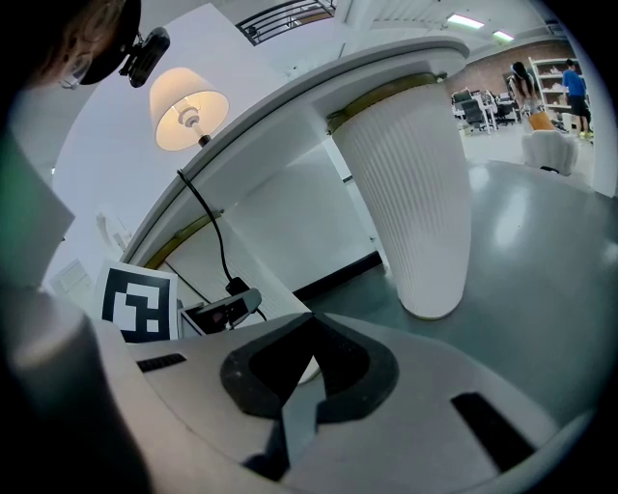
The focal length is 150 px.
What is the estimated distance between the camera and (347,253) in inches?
32.24

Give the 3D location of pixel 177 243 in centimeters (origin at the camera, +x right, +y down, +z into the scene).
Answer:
(-31.2, 0.0, 26.6)

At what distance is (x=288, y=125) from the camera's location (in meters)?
0.165

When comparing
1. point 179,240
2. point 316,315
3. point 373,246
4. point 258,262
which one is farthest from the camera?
point 373,246

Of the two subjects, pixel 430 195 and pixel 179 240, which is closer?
pixel 430 195

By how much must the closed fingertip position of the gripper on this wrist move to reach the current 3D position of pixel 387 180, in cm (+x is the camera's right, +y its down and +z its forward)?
(15.2, -17.4, 14.3)

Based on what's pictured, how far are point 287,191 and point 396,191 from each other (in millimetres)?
509

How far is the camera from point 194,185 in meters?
0.156

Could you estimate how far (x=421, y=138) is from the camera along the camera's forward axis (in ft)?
0.573

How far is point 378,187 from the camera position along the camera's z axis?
277mm

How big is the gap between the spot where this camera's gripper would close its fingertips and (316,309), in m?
0.835

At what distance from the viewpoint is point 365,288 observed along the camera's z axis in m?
0.777

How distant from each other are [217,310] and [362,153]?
0.337 metres

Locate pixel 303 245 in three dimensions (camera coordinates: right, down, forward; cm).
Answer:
(-4.7, 1.0, 78.5)

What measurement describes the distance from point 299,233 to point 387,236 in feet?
1.563

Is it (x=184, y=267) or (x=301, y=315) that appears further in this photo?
(x=184, y=267)

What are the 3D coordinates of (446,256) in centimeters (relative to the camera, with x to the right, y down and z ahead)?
(33.6, 3.1, 28.8)

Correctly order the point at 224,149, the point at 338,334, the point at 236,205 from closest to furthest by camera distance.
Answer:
the point at 338,334, the point at 224,149, the point at 236,205

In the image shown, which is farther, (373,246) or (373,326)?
(373,246)

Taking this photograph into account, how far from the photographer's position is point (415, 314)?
1.630ft

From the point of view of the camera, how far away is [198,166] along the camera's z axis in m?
0.140

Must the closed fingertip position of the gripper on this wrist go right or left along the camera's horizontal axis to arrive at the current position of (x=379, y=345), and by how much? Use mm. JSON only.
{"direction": "right", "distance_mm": 40}

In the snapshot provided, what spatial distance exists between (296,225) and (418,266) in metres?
0.556

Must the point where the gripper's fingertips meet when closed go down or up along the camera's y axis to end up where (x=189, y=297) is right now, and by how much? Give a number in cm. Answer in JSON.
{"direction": "down", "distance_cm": 7.4}

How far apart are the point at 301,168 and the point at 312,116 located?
0.460 meters

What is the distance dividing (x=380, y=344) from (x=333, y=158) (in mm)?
706

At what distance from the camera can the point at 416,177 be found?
215 millimetres
